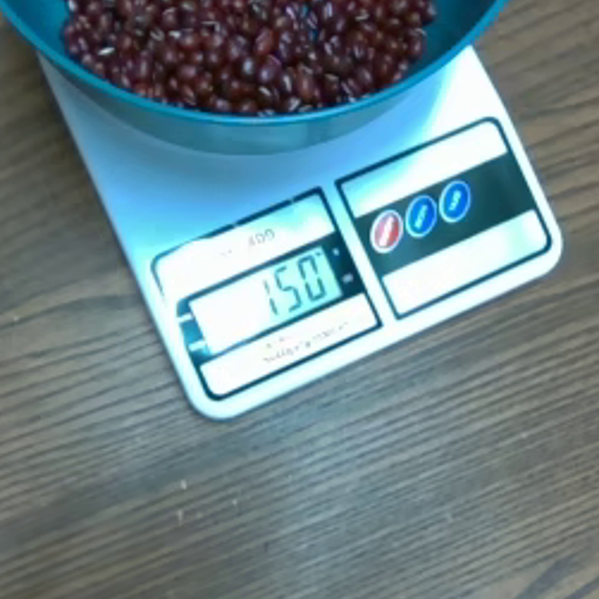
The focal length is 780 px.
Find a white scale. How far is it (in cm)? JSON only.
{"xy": [309, 251], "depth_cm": 28.1}
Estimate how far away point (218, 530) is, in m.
0.28
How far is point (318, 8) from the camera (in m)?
0.27
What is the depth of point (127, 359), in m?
0.29
